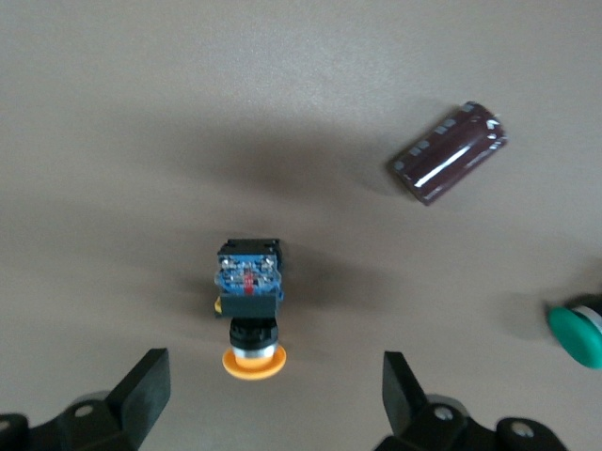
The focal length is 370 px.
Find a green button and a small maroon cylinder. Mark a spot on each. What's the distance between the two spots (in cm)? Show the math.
Green button: pixel (578, 334), depth: about 21.4 cm
Small maroon cylinder: pixel (468, 136), depth: about 18.1 cm
Gap in the image plane: about 13.5 cm
Depth gap = 21.4 - 18.1 = 3.3 cm
Total distance = sqrt(gap in the image plane^2 + depth gap^2) = sqrt(13.5^2 + 3.3^2) = 13.9 cm
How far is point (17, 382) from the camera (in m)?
0.26
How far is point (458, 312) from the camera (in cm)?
23.6
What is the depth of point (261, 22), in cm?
18.9
